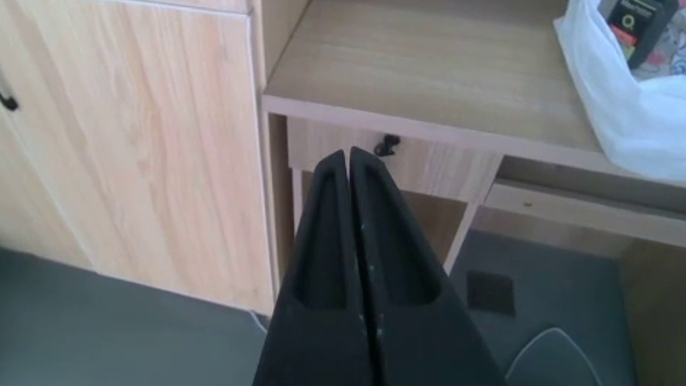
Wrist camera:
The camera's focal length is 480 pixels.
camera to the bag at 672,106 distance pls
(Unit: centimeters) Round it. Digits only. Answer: 44
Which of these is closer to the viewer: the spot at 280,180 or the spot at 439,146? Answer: spot at 439,146
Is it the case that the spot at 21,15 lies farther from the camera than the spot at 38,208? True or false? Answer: false
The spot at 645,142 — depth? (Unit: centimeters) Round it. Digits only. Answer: 47
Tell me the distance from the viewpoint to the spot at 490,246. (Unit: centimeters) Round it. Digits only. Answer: 112
